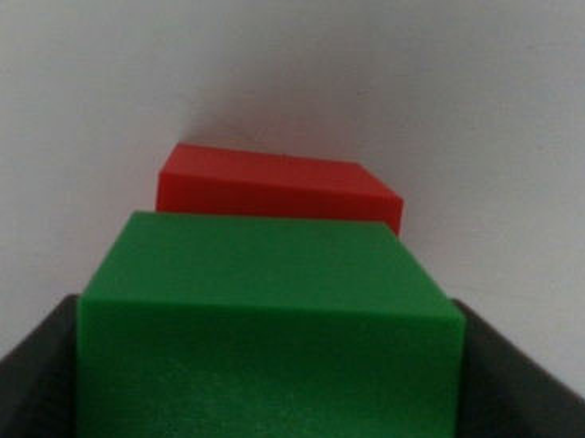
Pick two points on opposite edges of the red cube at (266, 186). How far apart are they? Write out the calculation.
True span ≈ 5.7 cm
Edge pixels: (160, 176), (402, 200)
Span in the image = √((402 - 160)² + (200 - 176)²) = 243 px
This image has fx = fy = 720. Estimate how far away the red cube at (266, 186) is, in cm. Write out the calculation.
Distance from the camera = focal length · true span / span in the image = 720 · 5.7 / 243 = 16.9 cm
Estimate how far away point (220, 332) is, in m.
0.10
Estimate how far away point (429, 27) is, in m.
0.19
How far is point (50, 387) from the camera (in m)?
0.09
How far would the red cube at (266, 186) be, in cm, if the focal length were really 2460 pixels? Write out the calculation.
Distance from the camera = focal length · true span / span in the image = 2460 · 5.7 / 243 = 57.7 cm
